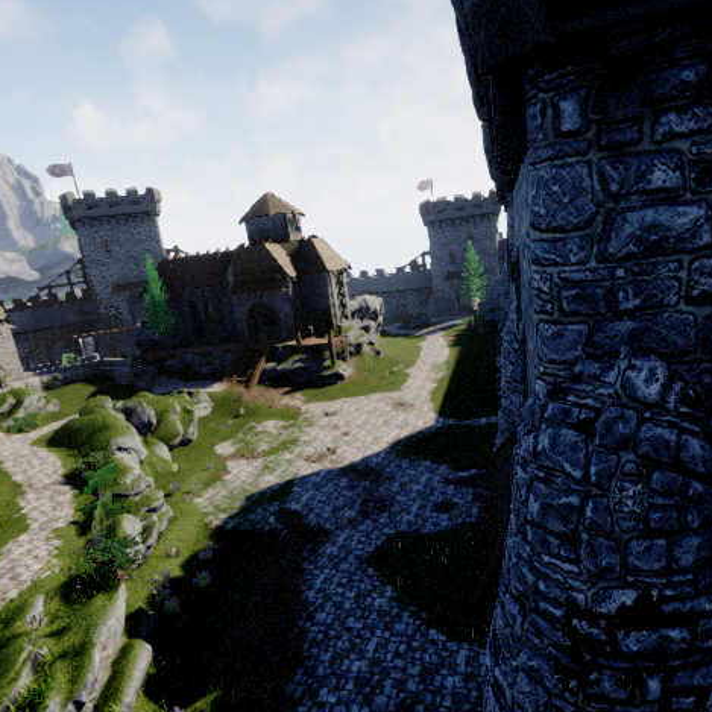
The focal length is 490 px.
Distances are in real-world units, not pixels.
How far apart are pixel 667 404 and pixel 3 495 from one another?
27169 mm

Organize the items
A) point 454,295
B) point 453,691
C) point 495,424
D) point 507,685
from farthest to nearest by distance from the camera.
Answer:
point 454,295, point 495,424, point 453,691, point 507,685

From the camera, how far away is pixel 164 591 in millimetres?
17608

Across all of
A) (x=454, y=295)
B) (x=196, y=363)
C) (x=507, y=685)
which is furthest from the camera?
(x=454, y=295)

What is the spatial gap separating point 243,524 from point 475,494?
1121cm

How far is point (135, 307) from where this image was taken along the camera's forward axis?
74033 millimetres

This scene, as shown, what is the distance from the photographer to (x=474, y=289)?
67.9 m

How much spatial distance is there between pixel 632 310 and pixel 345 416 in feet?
98.5

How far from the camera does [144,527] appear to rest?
1994 centimetres

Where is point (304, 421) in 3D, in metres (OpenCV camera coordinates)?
(-3.82, 4.89, 35.46)

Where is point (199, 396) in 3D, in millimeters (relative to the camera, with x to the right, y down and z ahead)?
(-12424, 3350, 38261)

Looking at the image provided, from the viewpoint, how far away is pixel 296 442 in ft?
104

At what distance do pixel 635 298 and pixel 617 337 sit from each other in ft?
1.67

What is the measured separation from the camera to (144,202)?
6541cm

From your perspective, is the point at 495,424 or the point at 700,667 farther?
the point at 495,424

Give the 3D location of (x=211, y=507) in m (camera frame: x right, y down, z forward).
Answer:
(-7.35, 7.77, 24.21)

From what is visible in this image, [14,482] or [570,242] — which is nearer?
[570,242]

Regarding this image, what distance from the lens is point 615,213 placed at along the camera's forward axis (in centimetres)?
579

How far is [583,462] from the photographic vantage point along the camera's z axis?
5.98 m

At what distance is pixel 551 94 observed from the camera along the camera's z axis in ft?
18.9

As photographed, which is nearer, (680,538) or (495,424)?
(680,538)

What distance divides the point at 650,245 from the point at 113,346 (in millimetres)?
69637

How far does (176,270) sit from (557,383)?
170 ft
